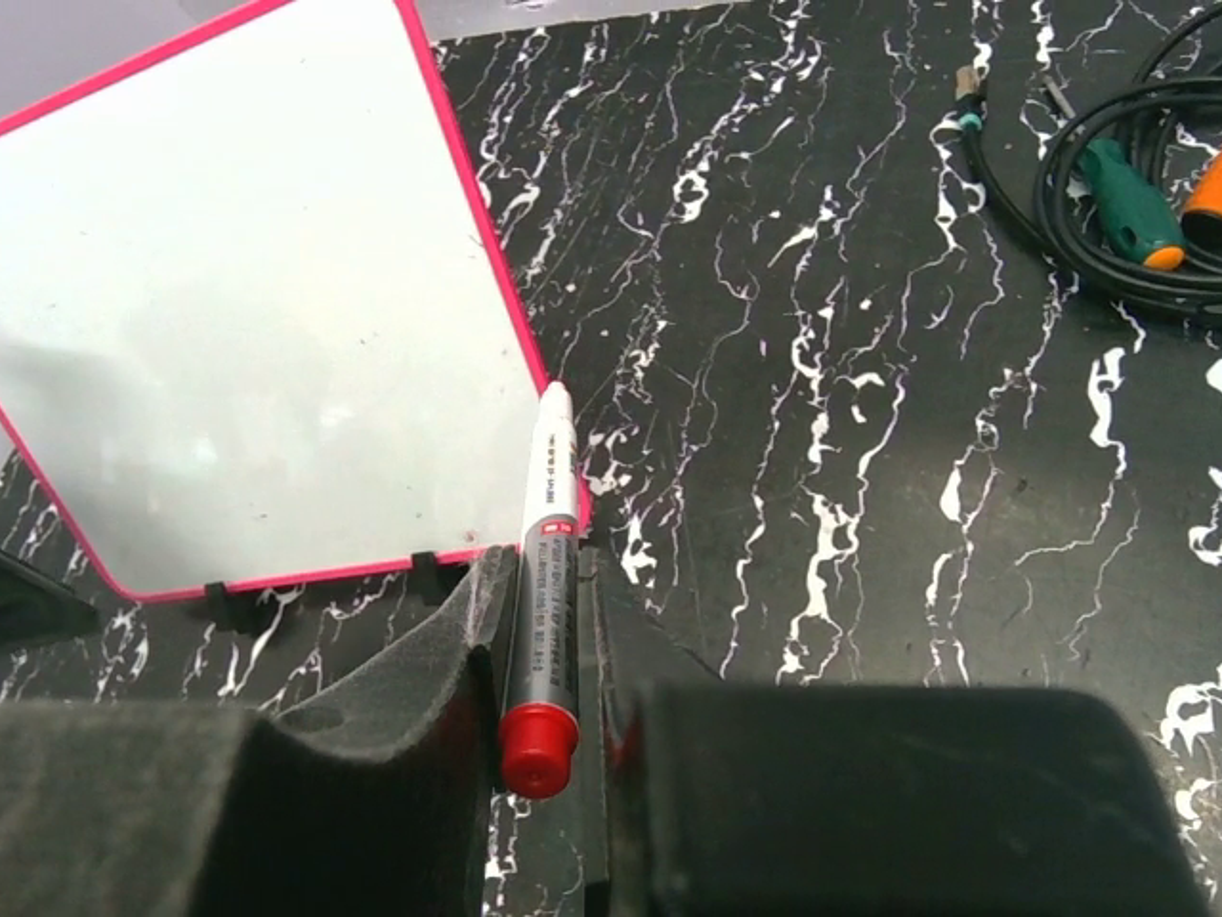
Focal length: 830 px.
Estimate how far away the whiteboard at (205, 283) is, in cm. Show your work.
Real size ≈ 27.6 cm
Endpoints: (124, 63), (314, 577)
Size in pixels = √((314 − 124)² + (577 − 63)²) = 548 px
Distance from the camera = focal length × real size / size in pixels = 830 × 27.6 / 548 = 41.8 cm
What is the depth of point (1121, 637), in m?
0.338
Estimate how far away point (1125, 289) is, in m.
0.380
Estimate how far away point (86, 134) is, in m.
0.385
